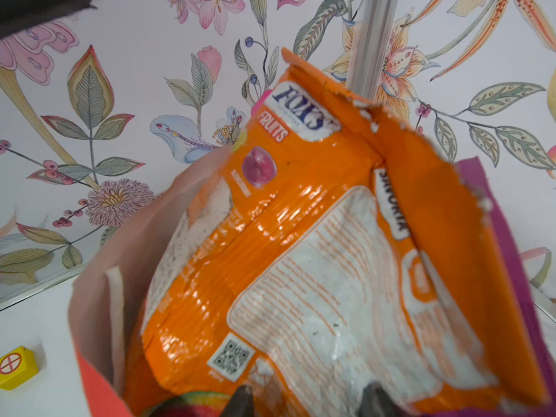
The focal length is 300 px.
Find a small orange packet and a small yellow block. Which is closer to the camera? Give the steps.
Small orange packet: pixel (375, 223), depth ≈ 9.0 cm
Small yellow block: pixel (15, 367), depth ≈ 31.9 cm
Comparison: 9.0 < 31.9
Closer to the camera: small orange packet
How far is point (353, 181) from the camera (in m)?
0.093
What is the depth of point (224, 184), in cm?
10.3
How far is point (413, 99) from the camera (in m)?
0.494
